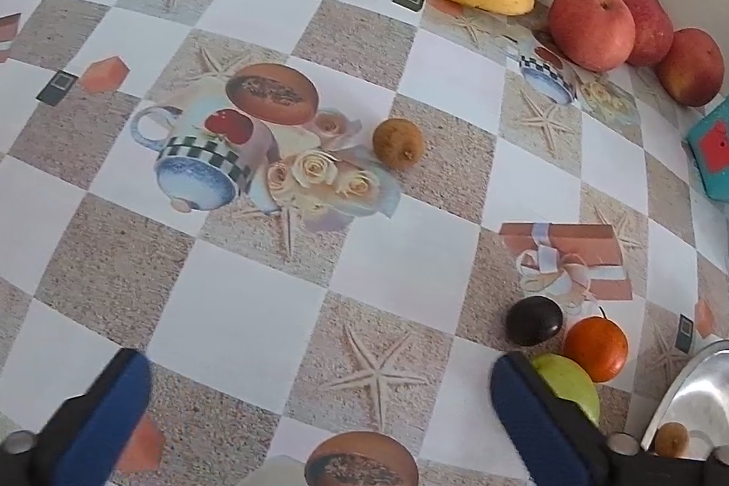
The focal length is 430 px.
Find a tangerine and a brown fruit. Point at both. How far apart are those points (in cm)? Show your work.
Tangerine: pixel (594, 343), depth ≈ 17.2 cm
Brown fruit: pixel (400, 144), depth ≈ 20.5 cm
Gap across the image ≈ 13.5 cm
Depth gap = 20.5 - 17.2 = 3.3 cm
Distance = √(gap across the image² + depth gap²) = √(13.5² + 3.3²) = 13.9 cm
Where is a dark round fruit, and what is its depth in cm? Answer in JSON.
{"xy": [536, 318], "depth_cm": 18.2}
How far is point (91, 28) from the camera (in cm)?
23.4
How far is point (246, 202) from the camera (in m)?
0.21
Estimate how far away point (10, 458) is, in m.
0.06
